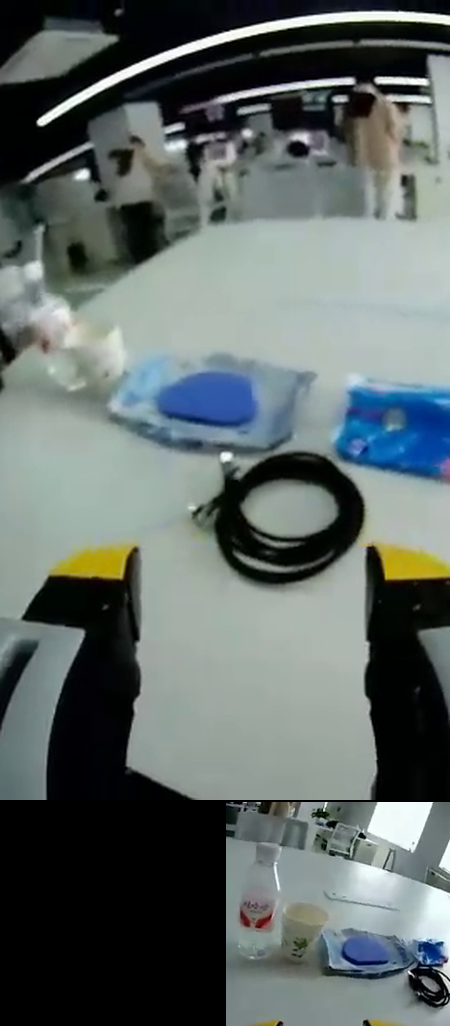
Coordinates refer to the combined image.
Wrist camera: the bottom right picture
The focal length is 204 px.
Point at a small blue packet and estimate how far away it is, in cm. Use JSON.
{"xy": [429, 952], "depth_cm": 48.3}
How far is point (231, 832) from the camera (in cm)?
216.7
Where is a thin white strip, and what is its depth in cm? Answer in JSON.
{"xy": [361, 899], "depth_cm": 67.0}
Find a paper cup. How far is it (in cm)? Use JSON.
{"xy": [302, 931], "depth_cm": 29.1}
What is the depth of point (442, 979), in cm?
39.7
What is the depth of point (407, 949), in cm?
43.4
